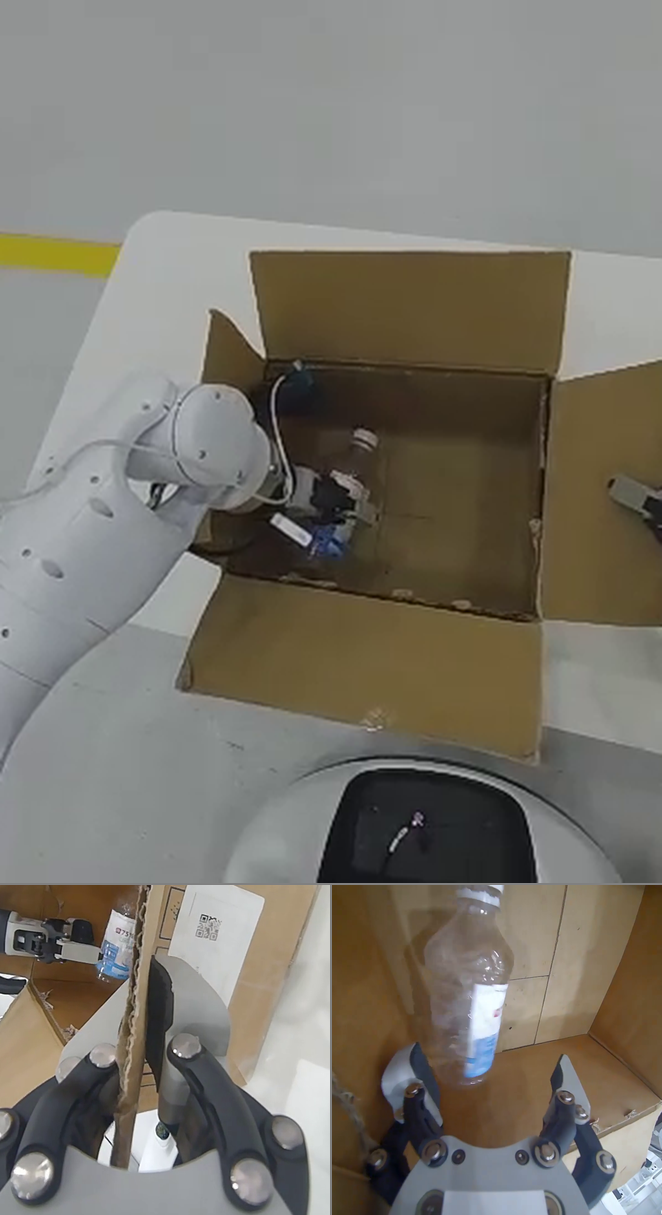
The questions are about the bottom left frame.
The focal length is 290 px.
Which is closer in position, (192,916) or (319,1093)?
(192,916)

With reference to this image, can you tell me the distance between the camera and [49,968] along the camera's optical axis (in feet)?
1.374

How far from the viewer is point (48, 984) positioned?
0.404 m

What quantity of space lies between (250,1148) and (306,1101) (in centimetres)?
24.3

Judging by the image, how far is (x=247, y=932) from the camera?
0.191 meters

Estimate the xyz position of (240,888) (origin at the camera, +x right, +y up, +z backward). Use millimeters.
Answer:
(47, 100, -166)

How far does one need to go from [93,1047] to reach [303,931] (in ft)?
0.805

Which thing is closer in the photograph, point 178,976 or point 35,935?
point 178,976

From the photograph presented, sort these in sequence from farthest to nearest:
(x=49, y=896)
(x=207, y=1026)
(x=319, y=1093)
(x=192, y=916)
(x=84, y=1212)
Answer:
(x=49, y=896)
(x=319, y=1093)
(x=192, y=916)
(x=207, y=1026)
(x=84, y=1212)

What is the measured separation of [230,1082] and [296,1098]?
237 mm

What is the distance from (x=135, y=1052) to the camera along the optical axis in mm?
100

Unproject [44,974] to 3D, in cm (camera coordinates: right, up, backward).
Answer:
(-18.7, 11.2, -41.9)

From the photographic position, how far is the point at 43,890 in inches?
14.09

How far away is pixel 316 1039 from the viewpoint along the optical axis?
0.876 ft

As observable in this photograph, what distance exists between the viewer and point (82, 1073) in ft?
0.272

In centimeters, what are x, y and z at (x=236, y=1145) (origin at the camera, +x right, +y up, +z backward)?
(1.5, -2.0, -6.9)

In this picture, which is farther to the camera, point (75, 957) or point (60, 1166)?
point (75, 957)

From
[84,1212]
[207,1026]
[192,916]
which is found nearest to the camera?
[84,1212]

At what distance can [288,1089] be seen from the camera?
0.971 ft

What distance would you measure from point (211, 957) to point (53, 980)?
0.325m

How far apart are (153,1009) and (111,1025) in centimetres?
1.7

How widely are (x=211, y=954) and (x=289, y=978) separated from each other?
129 mm

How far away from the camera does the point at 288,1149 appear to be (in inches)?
2.90
